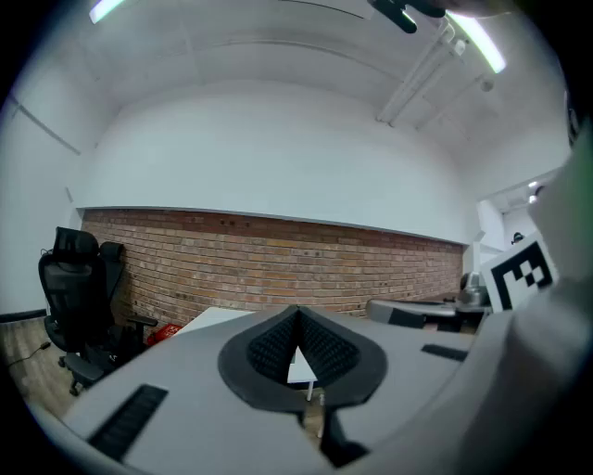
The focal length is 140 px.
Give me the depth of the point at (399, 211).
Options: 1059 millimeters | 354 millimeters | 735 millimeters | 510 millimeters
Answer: 1059 millimeters
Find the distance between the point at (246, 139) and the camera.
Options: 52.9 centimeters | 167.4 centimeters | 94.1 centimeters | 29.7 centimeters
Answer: 94.1 centimeters
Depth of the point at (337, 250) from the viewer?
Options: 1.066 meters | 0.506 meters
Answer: 1.066 meters
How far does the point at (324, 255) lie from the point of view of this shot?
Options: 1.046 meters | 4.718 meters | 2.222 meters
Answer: 1.046 meters
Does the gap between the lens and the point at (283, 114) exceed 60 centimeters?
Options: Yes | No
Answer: Yes
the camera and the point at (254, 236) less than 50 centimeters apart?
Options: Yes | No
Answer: No
